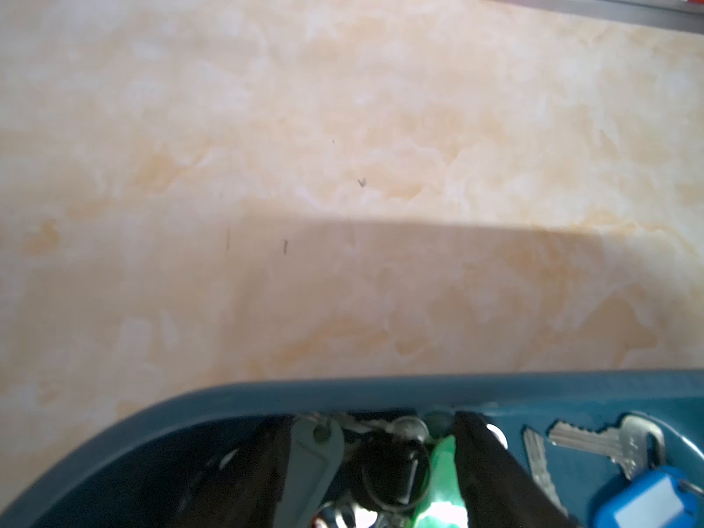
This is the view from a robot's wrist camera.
> Determine the axial distance between the fingertips and the grey key at pixel x=622, y=442. Use metres.
0.018 meters
> Give the lateral move that would center the gripper on the blue key at pixel x=657, y=503. Use metres.
right 0.116 meters
> Up-down offset from the TCP line to the grey key at pixel x=622, y=442, per the wrist camera in metres?
down 0.035 meters
> Left/right offset of the grey key at pixel x=622, y=442 with respect to the end effector in metres?
right 0.108 meters
